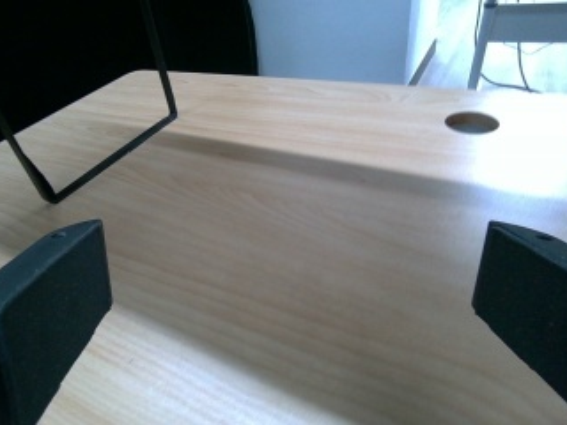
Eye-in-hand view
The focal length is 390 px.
Please estimate how far the thin bent shelf leg located at (x=108, y=163) lies from the point at (x=240, y=324). Answer: approx. 8.8 inches
Quick one: depth of the thin bent shelf leg located at (x=108, y=163)? Answer: approx. 13.3 inches
What is the depth value of the point at (x=256, y=351)? Answer: approx. 7.0 inches
What's the range from the camera to the point at (x=472, y=108)? Answer: approx. 13.8 inches
How far is the point at (x=25, y=280) from where the picture was taken? Answer: approx. 2.4 inches
Depth to the point at (x=176, y=275), please. Answer: approx. 8.8 inches
Is it more than 3.3 inches from the camera to the point at (x=240, y=324)? (Y/N) Answer: Y
